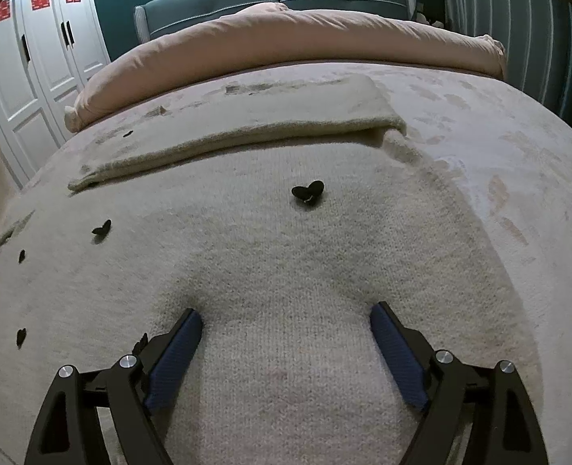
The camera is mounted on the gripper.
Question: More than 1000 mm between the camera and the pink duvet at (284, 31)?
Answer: no

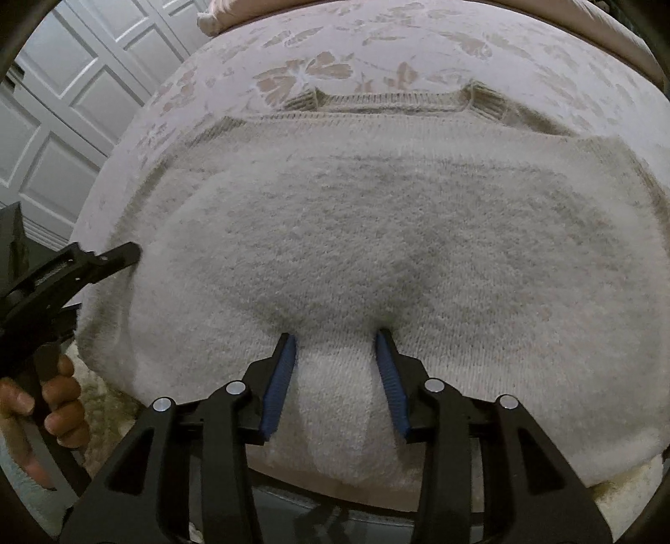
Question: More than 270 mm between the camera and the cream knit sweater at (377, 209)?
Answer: no

